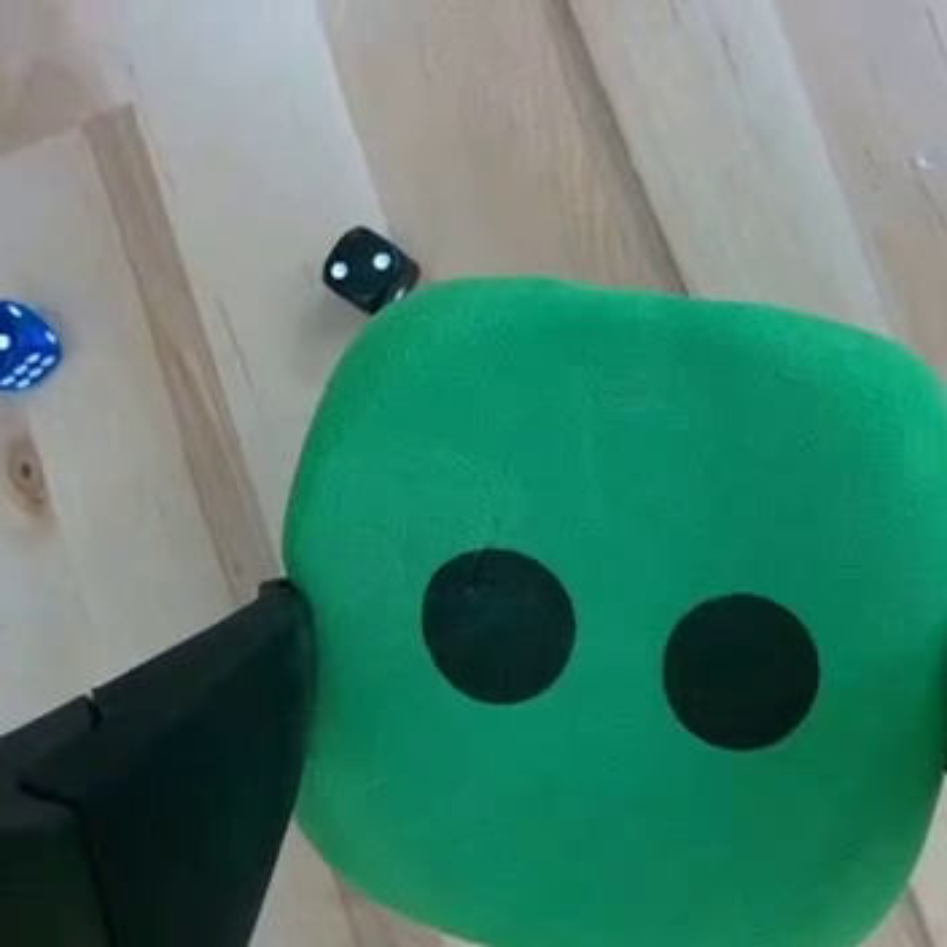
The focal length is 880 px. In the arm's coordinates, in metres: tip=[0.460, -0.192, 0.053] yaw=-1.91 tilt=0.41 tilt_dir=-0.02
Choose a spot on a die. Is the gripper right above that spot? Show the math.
Die: pixel (625, 620)
Where the gripper would land: (641, 631)
Offset right in the image ≈ -0.001 m
Offset up in the image ≈ 0.003 m
Image right, in the arm's axes = (cos(yaw), sin(yaw)) = (cos(-1.91), sin(-1.91)) = (-0.333, -0.943)
Image up, in the arm's axes = (-sin(yaw), cos(yaw)) = (0.943, -0.333)
Move = offset right * image right + offset up * image up = -0.001 * (-0.333, -0.943) + 0.003 * (0.943, -0.333) = (0.003, 0.000) m
New position = tip + move = (0.460, -0.192) + (0.003, 0.000) = (0.463, -0.192) m
Length of the move = sqrt(0.003^2 + 0.000^2) = 0.003 m
Lined up (within 0.02 m)? 0.003 < 0.02, so yes
